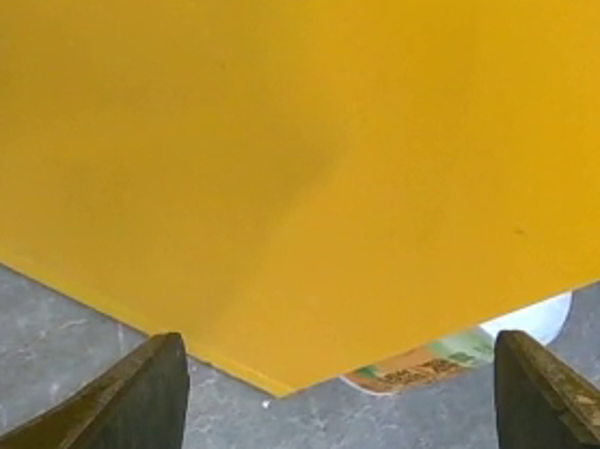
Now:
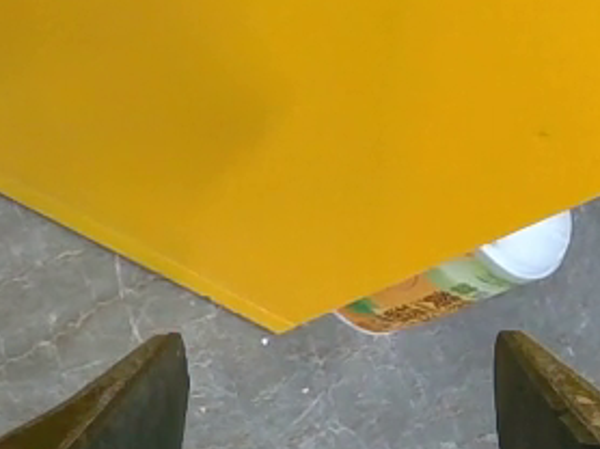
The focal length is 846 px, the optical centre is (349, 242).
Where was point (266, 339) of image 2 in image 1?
[267, 403]
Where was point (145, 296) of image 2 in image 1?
hidden
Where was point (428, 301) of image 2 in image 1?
[427, 366]
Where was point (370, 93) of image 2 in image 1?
[347, 193]
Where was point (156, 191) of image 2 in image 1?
[152, 270]
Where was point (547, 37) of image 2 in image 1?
[513, 148]
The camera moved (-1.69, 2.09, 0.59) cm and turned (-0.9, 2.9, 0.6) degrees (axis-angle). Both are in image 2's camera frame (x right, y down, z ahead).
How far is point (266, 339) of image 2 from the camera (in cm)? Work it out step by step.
Match in image 1: (267, 403)
Lens distortion: small
With the camera's turn undone = (267, 403) rotated by (0.9, -2.9, -0.6) degrees = (225, 391)
Shift in y = 391 - 339 = 52 px
Pixels from centre = 391 - 242 = 149 px
Depth = (focal length * move down - pixels from centre * move ahead) / shift = (846 * 2.09 - 149 * 0.59) / 52 = (1768.14 - 87.91) / 52 = 1680.23 / 52 = 32.3 cm
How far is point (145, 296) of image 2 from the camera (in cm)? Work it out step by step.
Match in image 1: hidden, so can't triangulate
Estimated depth ~ 29.9 cm
